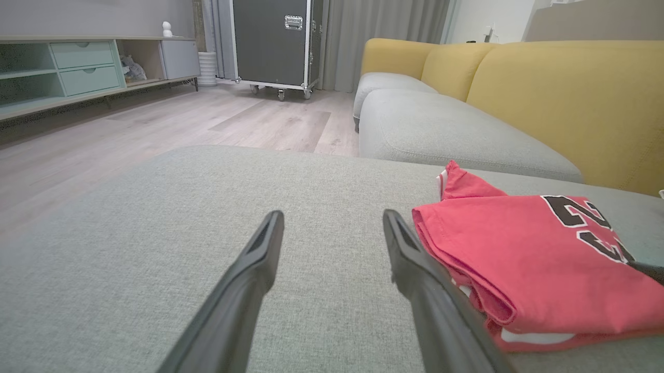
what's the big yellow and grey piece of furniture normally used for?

it's a sofa, so it's normally used for sitting or lounging on.

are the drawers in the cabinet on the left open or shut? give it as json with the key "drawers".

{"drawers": "shut"}

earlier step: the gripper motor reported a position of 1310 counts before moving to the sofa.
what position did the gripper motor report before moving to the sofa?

1310 counts

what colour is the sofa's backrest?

the backrest is yellow.

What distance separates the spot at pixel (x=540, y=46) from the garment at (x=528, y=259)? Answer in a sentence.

The distance from the spot at pixel (x=540, y=46) to the garment at (x=528, y=259) is 4.0 ft.

